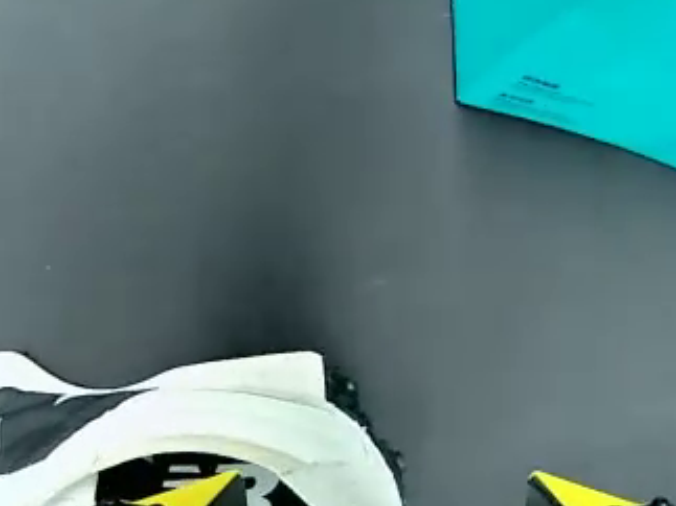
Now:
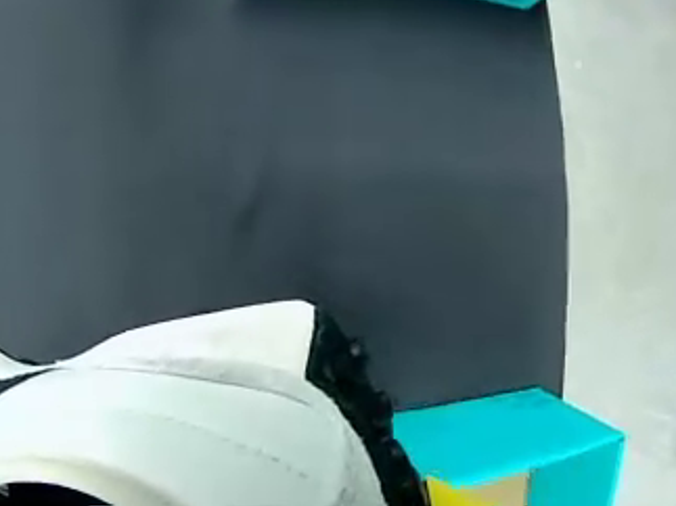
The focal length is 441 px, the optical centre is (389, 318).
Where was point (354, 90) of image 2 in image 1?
[606, 329]
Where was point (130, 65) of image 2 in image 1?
[266, 247]
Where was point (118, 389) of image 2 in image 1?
moved
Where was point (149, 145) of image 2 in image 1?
hidden
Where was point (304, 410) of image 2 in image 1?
moved
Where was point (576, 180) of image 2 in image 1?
hidden
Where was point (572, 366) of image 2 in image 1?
hidden
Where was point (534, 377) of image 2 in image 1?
out of view
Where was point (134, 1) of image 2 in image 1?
[266, 102]
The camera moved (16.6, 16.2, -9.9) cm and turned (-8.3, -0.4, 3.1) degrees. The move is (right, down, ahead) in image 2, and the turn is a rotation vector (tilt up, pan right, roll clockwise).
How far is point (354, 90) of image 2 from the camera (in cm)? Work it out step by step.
Match in image 1: (606, 329)
Lens distortion: too large to triangulate
Depth by eye ≈ 34.7 cm
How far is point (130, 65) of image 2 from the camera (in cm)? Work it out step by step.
Match in image 1: (266, 247)
Lens distortion: too large to triangulate
Depth by eye ≈ 28.6 cm
